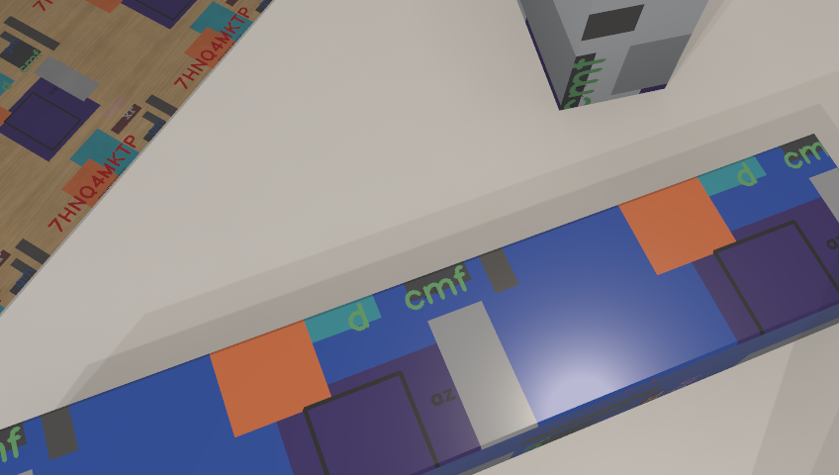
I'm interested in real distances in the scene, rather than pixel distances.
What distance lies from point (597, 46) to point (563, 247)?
2.67 inches

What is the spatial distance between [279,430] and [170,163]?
0.106 m

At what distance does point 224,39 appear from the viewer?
4.735ft

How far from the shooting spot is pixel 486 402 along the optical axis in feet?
0.610

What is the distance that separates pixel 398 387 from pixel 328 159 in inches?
3.62

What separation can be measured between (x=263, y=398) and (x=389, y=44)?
5.34 inches

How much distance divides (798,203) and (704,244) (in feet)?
0.092

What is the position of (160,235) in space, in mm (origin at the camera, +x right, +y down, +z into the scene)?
(-76, -1, 243)

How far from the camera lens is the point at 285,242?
24.3cm

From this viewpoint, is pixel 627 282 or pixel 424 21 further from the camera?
pixel 424 21

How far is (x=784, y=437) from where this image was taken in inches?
8.73

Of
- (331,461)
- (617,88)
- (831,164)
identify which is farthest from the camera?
(617,88)

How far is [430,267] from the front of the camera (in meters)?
0.240

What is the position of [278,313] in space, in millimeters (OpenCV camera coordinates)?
(-40, 21, 234)

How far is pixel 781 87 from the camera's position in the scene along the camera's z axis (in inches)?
10.62

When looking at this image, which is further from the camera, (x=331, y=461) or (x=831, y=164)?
(x=831, y=164)

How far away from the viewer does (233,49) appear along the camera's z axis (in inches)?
10.68

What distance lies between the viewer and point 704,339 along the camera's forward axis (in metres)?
0.193

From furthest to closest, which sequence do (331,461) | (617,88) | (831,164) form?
(617,88) > (831,164) > (331,461)

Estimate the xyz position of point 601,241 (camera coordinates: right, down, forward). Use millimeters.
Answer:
(45, 1, 203)

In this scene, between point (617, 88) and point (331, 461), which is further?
point (617, 88)

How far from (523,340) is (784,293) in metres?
0.064

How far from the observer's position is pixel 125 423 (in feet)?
0.598
